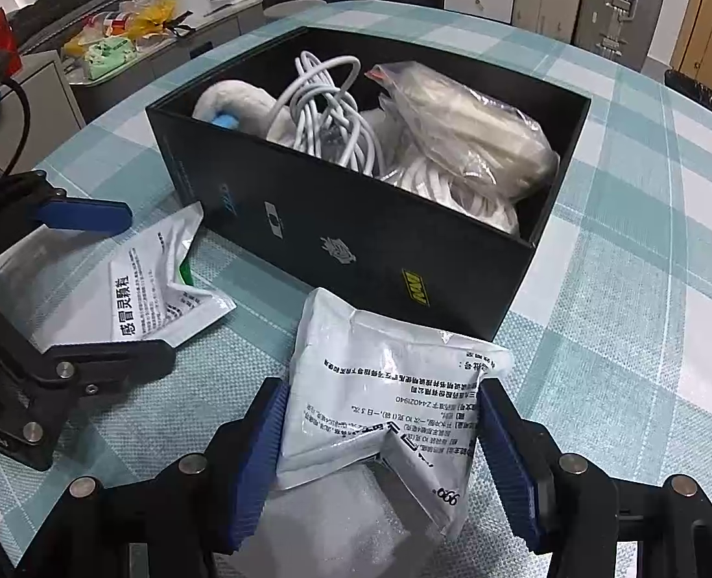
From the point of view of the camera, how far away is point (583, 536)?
0.170ft

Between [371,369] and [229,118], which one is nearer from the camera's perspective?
[371,369]

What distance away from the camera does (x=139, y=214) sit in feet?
0.716

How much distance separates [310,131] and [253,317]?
87 mm

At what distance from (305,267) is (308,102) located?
0.077 meters

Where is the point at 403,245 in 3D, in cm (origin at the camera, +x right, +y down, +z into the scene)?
(1.5, -1.3, 12.2)

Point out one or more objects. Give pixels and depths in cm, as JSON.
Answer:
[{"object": "black box", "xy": [363, 242], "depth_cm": 13.3}]

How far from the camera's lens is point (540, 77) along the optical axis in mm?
321

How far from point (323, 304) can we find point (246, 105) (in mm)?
104

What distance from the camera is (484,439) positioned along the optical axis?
10.5 centimetres

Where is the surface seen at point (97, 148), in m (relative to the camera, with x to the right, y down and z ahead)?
(-0.226, -0.121, 0.277)

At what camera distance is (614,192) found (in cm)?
21.6

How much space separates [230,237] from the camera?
7.71 inches

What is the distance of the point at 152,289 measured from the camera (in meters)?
0.174

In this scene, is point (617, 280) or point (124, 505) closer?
point (124, 505)

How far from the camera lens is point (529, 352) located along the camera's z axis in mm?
155

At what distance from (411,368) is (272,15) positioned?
1.696 metres

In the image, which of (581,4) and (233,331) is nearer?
(233,331)
